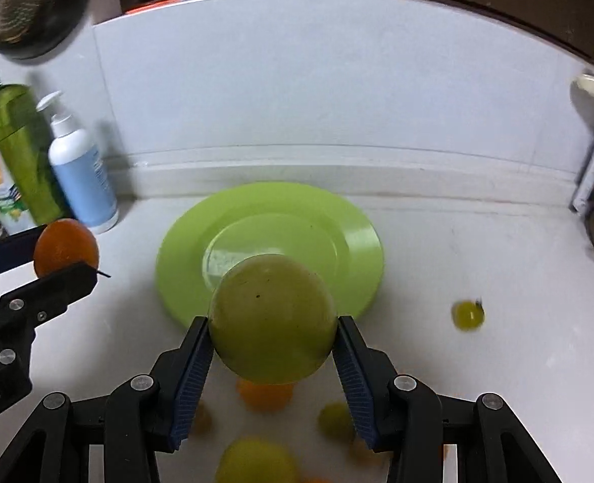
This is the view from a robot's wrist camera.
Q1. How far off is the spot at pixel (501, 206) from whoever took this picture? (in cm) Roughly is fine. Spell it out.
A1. Thirty-eight centimetres.

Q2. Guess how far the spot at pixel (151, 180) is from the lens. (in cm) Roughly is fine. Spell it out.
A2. Thirty-eight centimetres.

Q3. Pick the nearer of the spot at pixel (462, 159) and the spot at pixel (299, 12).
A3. The spot at pixel (299, 12).

